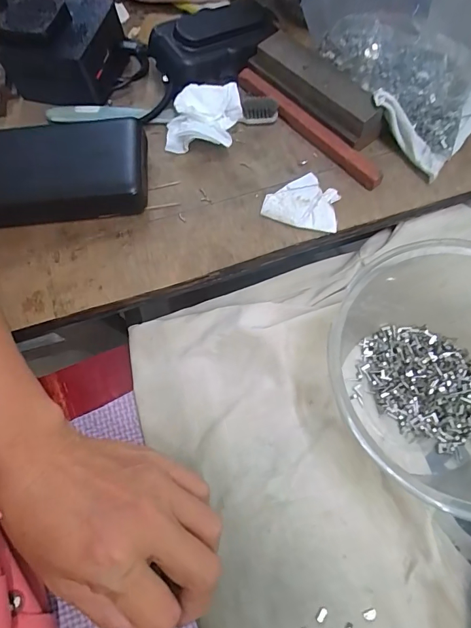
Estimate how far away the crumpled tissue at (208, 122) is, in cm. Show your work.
Edges: (171, 119), (241, 119)
Physical size ≈ 5.4 cm
Apparent size = 241 − 171 = 70 px
Focal length ≈ 400 px
Depth = focal length × physical size ÷ apparent size = 400 × 5.4 ÷ 70 = 30.9 cm
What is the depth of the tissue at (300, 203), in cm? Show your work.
Edges: (264, 198), (340, 198)
Physical size ≈ 5.5 cm
Apparent size = 340 − 264 = 76 px
Depth = focal length × physical size ÷ apparent size = 400 × 5.5 ÷ 76 = 28.9 cm
